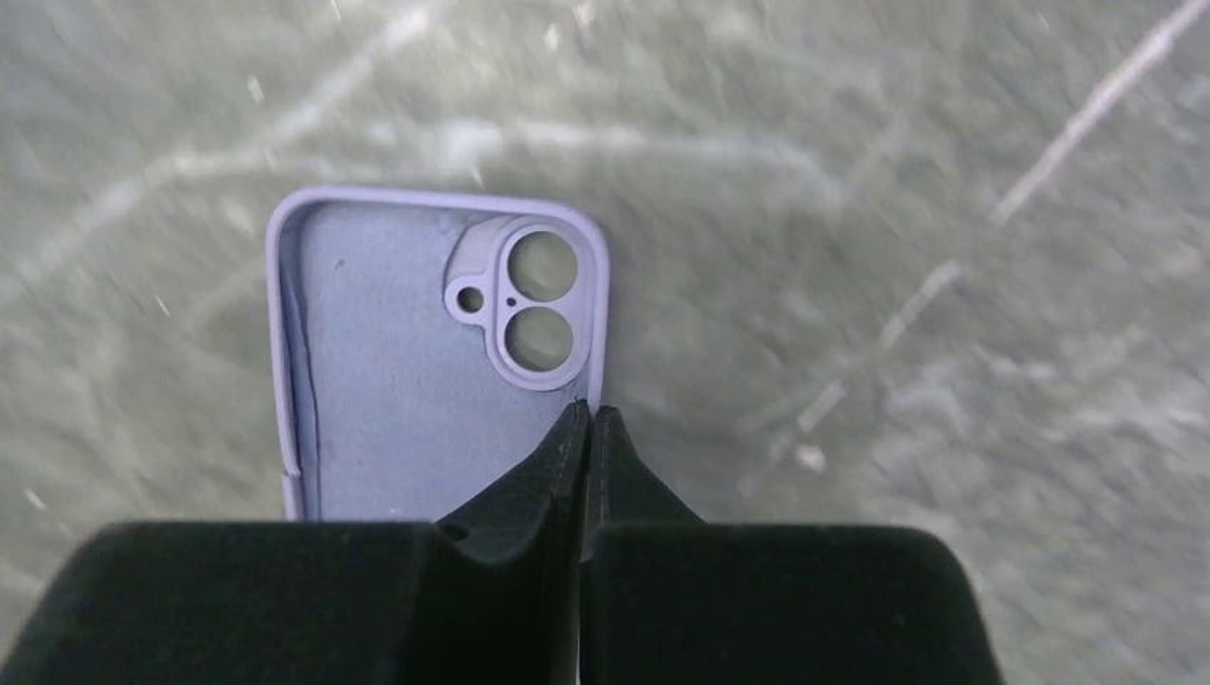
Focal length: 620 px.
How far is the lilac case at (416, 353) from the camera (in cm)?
15.4
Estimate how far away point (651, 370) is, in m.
0.161
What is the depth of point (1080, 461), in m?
0.176
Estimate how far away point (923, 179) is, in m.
0.151
